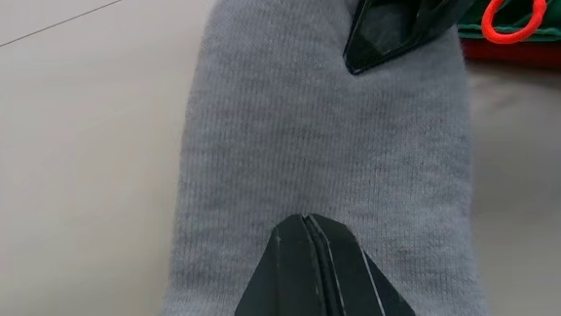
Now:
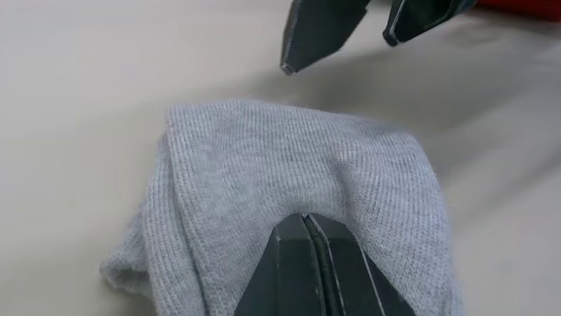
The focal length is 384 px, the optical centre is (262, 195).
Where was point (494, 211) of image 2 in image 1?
out of view
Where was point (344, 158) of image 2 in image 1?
out of view
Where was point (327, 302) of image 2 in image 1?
on the gripper
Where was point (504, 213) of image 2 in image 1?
out of view
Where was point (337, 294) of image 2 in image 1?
on the gripper
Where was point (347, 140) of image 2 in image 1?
out of view
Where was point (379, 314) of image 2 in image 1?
on the gripper
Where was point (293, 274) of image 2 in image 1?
on the gripper
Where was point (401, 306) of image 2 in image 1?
on the gripper
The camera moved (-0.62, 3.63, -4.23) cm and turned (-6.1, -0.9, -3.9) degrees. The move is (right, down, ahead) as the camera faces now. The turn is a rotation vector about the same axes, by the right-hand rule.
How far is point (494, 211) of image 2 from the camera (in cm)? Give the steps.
In image 1: out of view, so can't triangulate
Depth ≈ 12.6 cm
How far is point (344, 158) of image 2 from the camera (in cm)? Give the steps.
In image 1: out of view, so can't triangulate
Depth ≈ 11.3 cm
